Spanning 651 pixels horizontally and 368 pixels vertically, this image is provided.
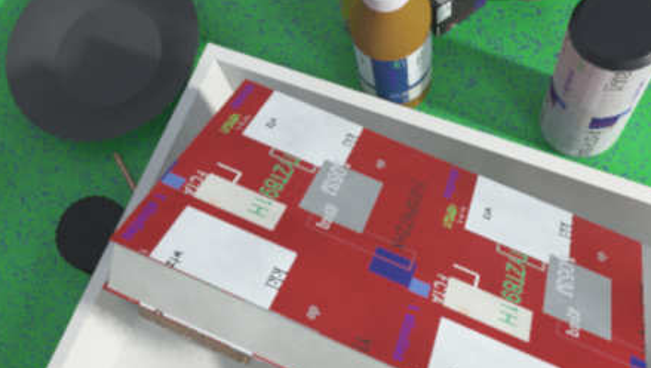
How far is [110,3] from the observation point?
64.6cm

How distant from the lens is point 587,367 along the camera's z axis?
14.27 inches

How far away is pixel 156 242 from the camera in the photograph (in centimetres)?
34.3

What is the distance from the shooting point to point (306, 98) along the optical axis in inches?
21.01

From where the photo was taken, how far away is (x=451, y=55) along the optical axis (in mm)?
594

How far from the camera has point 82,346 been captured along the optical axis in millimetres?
492

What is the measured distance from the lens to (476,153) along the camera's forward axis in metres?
0.50

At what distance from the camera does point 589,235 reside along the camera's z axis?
0.45 meters

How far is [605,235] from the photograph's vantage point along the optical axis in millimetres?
451
